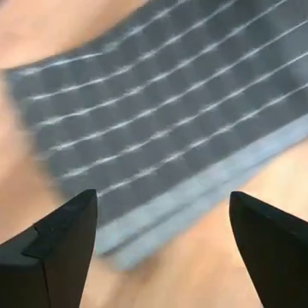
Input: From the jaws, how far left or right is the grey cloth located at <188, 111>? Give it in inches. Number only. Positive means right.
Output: 1.9
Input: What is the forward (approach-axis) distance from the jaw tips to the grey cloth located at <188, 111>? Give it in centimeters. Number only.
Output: 22.9
